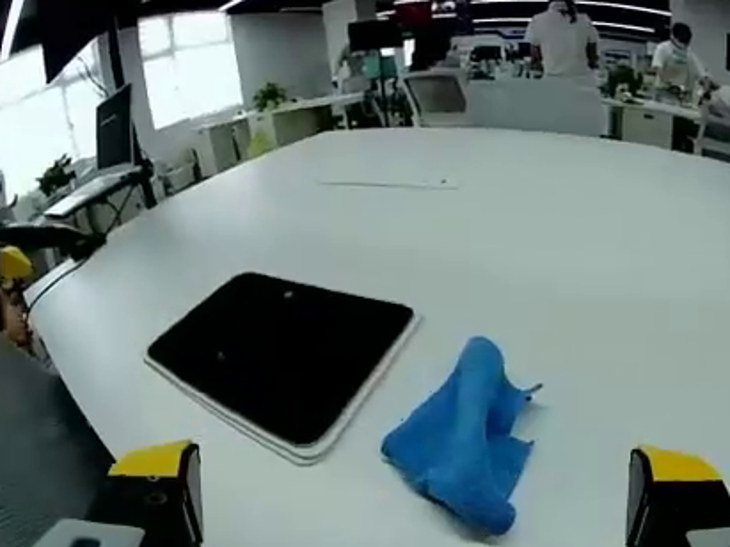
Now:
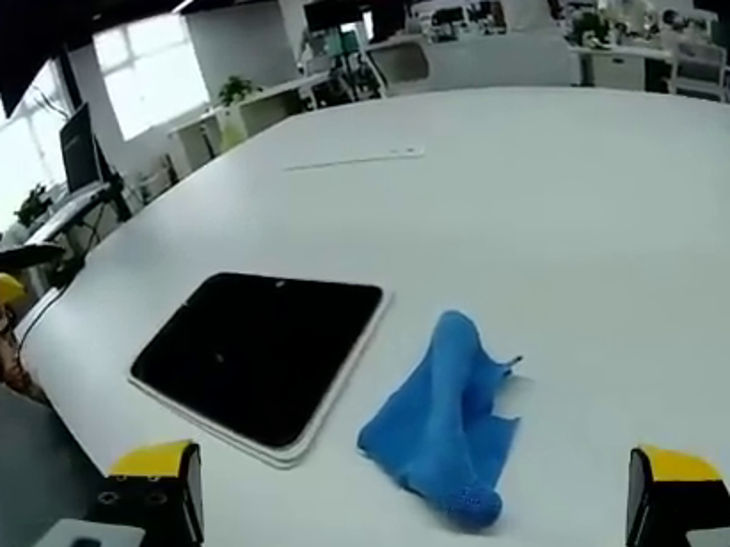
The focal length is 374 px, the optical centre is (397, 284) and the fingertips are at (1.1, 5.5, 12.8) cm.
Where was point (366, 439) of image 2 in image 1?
[390, 445]
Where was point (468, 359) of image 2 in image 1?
[493, 382]
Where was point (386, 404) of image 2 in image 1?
[411, 415]
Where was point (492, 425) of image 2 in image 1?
[510, 445]
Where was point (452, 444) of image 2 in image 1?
[473, 457]
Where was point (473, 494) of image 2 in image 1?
[490, 503]
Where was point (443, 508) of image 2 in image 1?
[458, 516]
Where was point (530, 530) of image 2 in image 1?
[538, 542]
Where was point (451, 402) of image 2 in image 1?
[475, 419]
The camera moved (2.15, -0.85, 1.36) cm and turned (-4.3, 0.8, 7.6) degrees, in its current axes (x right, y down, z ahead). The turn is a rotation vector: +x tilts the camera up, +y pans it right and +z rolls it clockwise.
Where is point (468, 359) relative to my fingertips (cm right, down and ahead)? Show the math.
Match in image 1: (493, 382)
Lens distortion: too large to triangulate
Depth by eye ≈ 20.6 cm
Right of the camera = (x − centre x) × depth ÷ focal length = (468 − 397) × 20.6 ÷ 374 = 3.9 cm
Down from the camera = (y − centre y) × depth ÷ focal length = (359 − 284) × 20.6 ÷ 374 = 4.1 cm
From the fingertips = (right, down, depth) − fingertips = (3.9, 4.1, 20.6) − (1.1, 5.5, 12.8) = (2.8, -1.4, 7.8) cm
Between the fingers? no
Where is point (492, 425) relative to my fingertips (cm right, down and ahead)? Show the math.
Match in image 1: (510, 445)
Lens distortion: too large to triangulate
Depth by eye ≈ 19.0 cm
Right of the camera ≈ 5.2 cm
Down from the camera ≈ 7.7 cm
From the fingertips = (right, down, depth) − fingertips = (5.2, 7.7, 19.0) − (1.1, 5.5, 12.8) = (4.1, 2.2, 6.2) cm
Between the fingers? no
